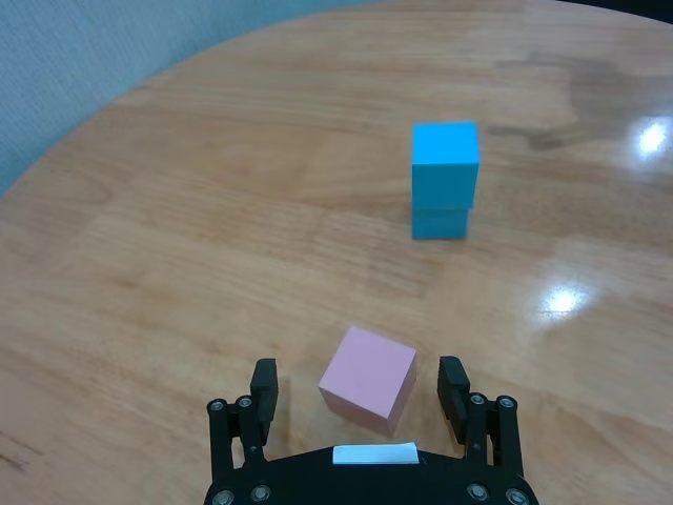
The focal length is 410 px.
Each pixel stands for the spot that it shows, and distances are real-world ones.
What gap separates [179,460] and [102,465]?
0.037 m

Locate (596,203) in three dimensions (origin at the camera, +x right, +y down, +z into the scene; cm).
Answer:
(15.0, -3.0, 23.2)

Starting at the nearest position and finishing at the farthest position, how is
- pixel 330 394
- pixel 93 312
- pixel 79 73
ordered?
pixel 330 394
pixel 93 312
pixel 79 73

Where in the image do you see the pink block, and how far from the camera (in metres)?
[368, 379], 0.162 metres

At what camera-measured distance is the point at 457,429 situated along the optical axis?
0.142m

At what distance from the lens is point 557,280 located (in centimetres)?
20.7

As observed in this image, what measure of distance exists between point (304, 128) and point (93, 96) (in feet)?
0.732

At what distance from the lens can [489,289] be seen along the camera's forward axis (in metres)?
0.211

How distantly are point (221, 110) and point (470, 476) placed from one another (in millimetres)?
340

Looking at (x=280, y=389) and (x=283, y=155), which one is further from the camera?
(x=283, y=155)

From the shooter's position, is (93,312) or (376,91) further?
(376,91)

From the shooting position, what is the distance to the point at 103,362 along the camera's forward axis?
0.222 meters

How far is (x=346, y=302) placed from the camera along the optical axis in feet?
0.721

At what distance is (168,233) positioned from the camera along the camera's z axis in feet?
0.903

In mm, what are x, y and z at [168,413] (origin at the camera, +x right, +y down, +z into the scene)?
(-79, 76, 198)

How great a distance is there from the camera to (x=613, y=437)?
6.38 inches

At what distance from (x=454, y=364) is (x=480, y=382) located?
26 millimetres

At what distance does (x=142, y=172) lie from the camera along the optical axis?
323 mm
